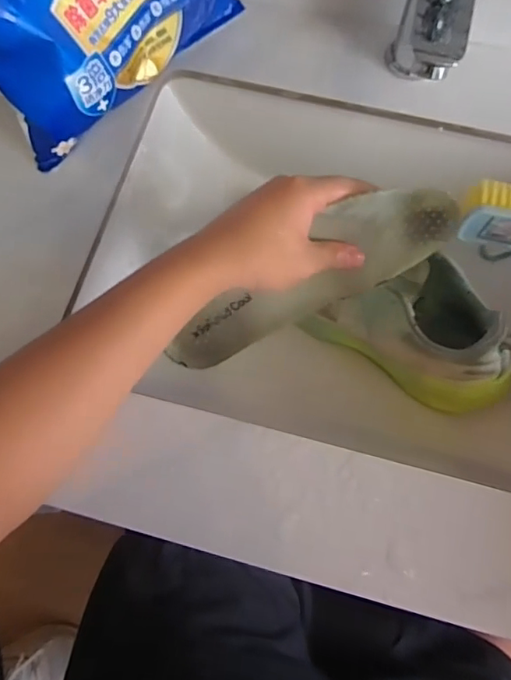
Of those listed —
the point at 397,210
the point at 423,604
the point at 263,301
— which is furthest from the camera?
the point at 263,301

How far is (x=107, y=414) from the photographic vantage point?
0.35m

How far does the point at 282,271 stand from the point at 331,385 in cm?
19.1

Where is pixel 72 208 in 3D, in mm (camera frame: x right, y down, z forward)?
(-155, -112, 433)

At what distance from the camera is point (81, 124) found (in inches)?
16.46

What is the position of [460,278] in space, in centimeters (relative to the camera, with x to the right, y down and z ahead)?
(17.7, -5.3, 44.2)

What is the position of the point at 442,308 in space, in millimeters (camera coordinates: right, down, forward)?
(173, -29, 473)

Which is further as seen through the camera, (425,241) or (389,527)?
(425,241)

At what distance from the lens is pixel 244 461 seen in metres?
0.36

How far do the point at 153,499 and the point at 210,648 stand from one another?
0.29m

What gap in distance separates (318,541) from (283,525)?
0.03m

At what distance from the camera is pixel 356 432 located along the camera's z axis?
0.52m

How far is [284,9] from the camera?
1.583 ft

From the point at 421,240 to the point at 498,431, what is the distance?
0.20 m

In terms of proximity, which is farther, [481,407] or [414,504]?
[481,407]

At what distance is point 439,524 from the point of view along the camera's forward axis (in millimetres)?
347

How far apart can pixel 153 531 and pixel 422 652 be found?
1.658 feet

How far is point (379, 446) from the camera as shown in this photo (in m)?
0.51

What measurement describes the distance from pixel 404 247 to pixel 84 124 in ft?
0.91

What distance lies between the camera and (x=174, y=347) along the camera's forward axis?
0.47 m

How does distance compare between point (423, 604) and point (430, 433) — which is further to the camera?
point (430, 433)

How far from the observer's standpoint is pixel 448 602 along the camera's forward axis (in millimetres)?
331

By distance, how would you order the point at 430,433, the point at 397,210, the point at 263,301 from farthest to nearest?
the point at 430,433
the point at 263,301
the point at 397,210
